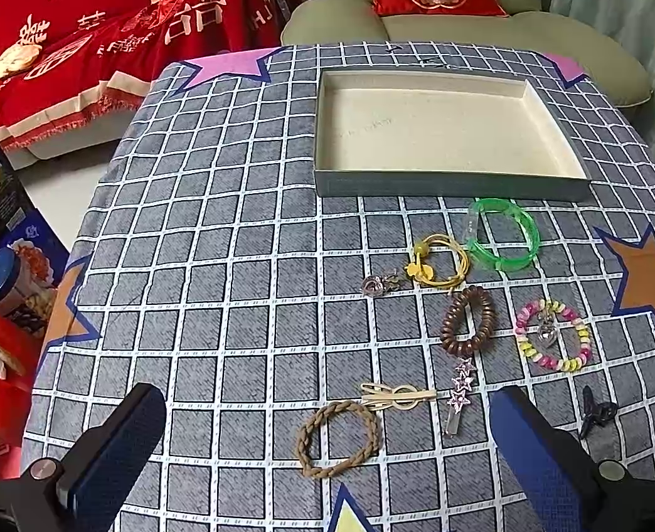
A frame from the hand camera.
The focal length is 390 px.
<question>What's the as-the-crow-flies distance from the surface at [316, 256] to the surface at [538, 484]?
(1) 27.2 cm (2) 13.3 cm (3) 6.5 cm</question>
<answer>1</answer>
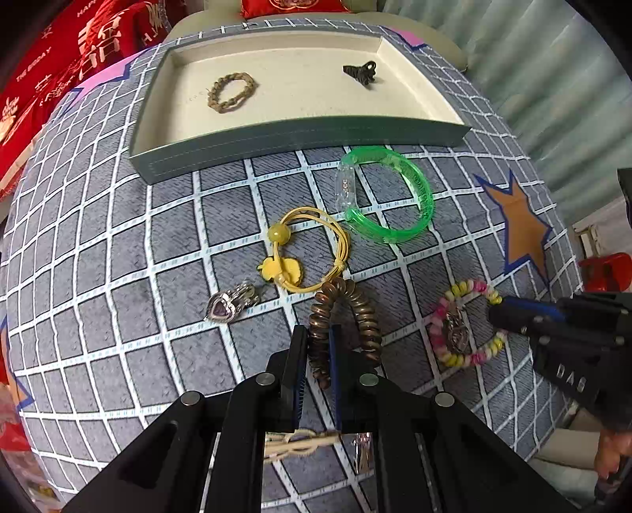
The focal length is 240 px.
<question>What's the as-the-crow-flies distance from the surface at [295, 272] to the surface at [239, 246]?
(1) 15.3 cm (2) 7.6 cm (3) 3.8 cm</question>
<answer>3</answer>
